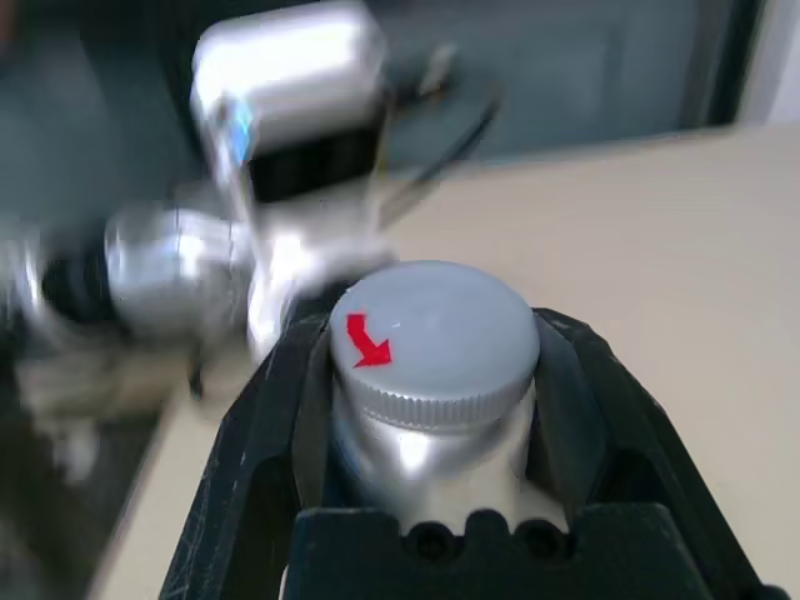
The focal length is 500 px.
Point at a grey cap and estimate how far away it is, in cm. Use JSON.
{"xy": [434, 340], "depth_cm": 11.2}
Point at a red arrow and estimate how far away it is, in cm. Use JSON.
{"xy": [373, 355], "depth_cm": 10.9}
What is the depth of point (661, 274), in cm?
43.6
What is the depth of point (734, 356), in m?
0.338
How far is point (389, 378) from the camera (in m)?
0.105
